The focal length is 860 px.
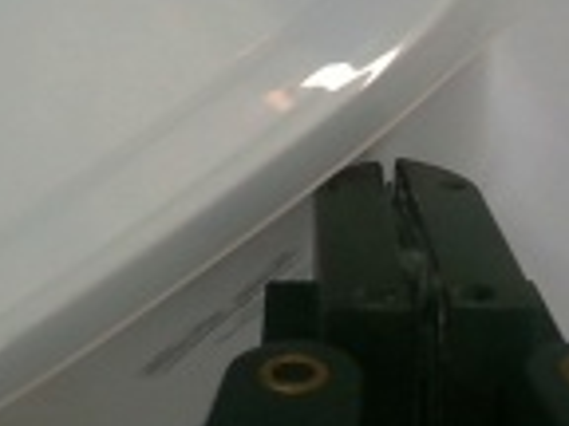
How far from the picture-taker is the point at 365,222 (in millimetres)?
95

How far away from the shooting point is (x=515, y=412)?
7.2 centimetres

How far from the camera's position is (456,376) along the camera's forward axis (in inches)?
3.00

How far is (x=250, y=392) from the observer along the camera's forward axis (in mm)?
70

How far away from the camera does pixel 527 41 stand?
16.4cm

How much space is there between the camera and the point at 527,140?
0.15 meters

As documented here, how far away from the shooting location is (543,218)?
0.15 m
